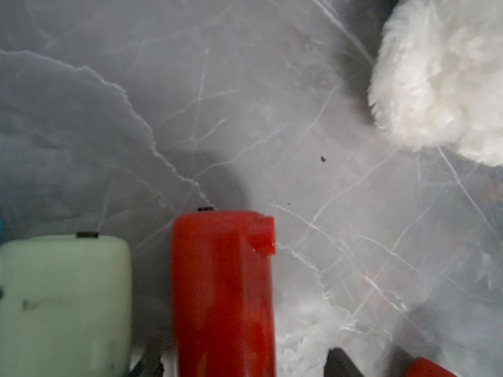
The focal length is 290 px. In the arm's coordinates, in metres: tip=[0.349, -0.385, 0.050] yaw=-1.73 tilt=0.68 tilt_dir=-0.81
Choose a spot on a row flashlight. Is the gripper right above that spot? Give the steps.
Row flashlight: at (223, 297)
Going straight down, the gripper lands at: (250, 362)
Error right in the image ~ -0.011 m
Error up in the image ~ 0.023 m
Image right, in the arm's axes = (cos(yaw), sin(yaw)) = (cos(-1.73), sin(-1.73)) = (-0.159, -0.987)
Image up, in the arm's axes = (-sin(yaw), cos(yaw)) = (0.987, -0.159)
Move = error right * image right + error up * image up = -0.011 * (-0.159, -0.987) + 0.023 * (0.987, -0.159) = (0.024, 0.007) m
Goal = tip + move = (0.349, -0.385) + (0.024, 0.007) = (0.373, -0.378) m
Distance to move = sqrt(0.024**2 + 0.007**2) = 0.025 m
Lined up (within 0.02 m)? 0.025 >= 0.02, so no
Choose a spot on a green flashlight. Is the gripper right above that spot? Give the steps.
Green flashlight: at (51, 319)
Going straight down, the gripper lands at: (250, 362)
Error right in the image ~ -0.054 m
Error up in the image ~ 0.023 m
Image right, in the arm's axes = (cos(yaw), sin(yaw)) = (cos(-1.73), sin(-1.73)) = (-0.159, -0.987)
Image up, in the arm's axes = (-sin(yaw), cos(yaw)) = (0.987, -0.159)
Move = error right * image right + error up * image up = -0.054 * (-0.159, -0.987) + 0.023 * (0.987, -0.159) = (0.031, 0.050) m
Goal = tip + move = (0.349, -0.385) + (0.031, 0.050) = (0.380, -0.335) m
Distance to move = sqrt(0.031**2 + 0.050**2) = 0.059 m
Lined up (within 0.02 m)? 0.059 >= 0.02, so no
